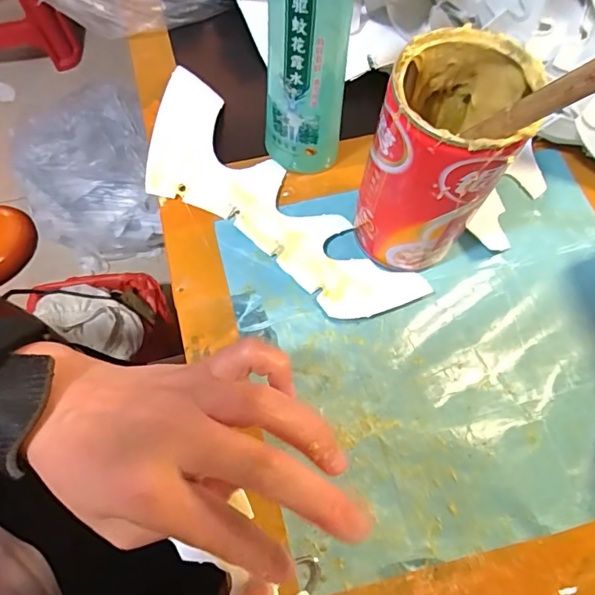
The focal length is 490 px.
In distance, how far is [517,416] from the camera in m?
0.267

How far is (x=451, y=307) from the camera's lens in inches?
11.65

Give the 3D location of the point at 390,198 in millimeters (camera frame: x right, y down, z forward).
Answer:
(47, -50, 247)

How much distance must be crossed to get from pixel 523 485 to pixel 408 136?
0.611ft

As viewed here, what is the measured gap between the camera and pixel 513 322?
0.948ft

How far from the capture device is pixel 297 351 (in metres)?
0.283

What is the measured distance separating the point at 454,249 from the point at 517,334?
0.209 feet

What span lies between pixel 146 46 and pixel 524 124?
0.307 metres

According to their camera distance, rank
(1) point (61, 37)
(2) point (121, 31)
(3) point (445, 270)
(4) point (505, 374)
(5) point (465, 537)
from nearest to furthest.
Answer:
(5) point (465, 537)
(4) point (505, 374)
(3) point (445, 270)
(2) point (121, 31)
(1) point (61, 37)

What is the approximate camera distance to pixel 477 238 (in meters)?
0.302

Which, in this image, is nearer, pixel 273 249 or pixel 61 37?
pixel 273 249

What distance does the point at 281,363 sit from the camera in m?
0.216

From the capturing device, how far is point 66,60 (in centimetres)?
130.8

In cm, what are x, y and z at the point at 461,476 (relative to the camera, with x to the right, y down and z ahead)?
(8.5, 9.3, 25.4)

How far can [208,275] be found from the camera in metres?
0.296

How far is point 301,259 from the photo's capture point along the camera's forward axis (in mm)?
300

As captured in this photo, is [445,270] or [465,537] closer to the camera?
[465,537]

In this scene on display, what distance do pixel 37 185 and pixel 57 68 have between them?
466 mm

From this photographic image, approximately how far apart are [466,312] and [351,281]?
72 millimetres

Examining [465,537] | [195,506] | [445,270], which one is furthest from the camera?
[445,270]

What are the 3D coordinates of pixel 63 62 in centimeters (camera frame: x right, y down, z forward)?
(-62.8, -63.0, 131.0)

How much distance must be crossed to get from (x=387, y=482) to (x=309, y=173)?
0.198 m

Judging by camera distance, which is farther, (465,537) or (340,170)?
(340,170)
